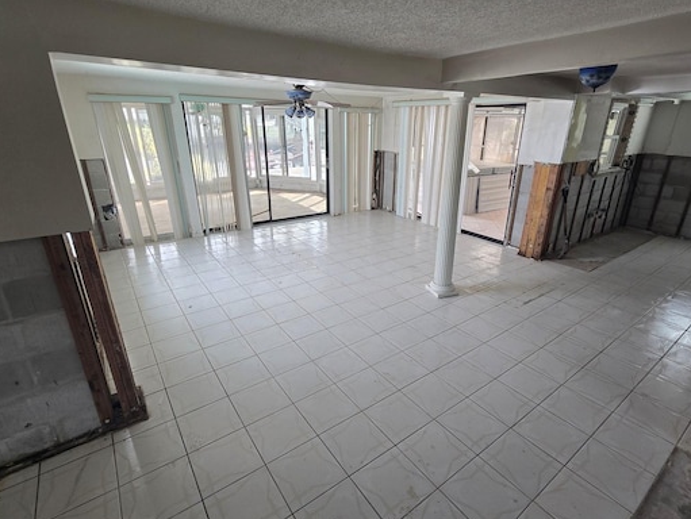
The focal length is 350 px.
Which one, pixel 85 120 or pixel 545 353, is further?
pixel 85 120

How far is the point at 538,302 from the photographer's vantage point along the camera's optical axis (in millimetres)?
3760

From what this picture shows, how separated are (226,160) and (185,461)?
15.1 feet

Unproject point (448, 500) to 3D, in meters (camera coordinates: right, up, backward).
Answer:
(0.54, -1.26, -1.81)

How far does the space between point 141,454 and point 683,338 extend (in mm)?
4513

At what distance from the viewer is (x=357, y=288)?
4.07m

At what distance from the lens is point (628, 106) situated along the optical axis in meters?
5.33

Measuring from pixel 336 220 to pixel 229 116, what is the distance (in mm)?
2557

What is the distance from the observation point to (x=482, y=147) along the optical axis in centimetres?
794

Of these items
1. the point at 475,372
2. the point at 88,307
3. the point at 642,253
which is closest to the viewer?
the point at 88,307

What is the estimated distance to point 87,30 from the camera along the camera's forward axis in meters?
1.59

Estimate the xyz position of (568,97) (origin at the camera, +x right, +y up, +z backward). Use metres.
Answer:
(2.79, 2.01, -4.16)

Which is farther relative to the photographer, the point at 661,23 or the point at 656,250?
the point at 656,250

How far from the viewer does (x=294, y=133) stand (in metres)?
9.12

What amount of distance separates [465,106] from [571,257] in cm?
327

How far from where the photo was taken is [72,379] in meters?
2.07

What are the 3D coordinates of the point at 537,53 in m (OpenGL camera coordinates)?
(1.27, 1.36, -2.20)

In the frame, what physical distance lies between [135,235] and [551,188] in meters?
6.01

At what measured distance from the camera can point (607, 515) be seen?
68.0 inches

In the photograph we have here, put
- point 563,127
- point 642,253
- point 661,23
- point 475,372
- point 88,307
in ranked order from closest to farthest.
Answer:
point 661,23, point 88,307, point 475,372, point 563,127, point 642,253

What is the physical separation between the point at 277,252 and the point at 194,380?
2700 mm

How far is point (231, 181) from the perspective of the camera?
582 cm

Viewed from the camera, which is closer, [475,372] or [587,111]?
[475,372]
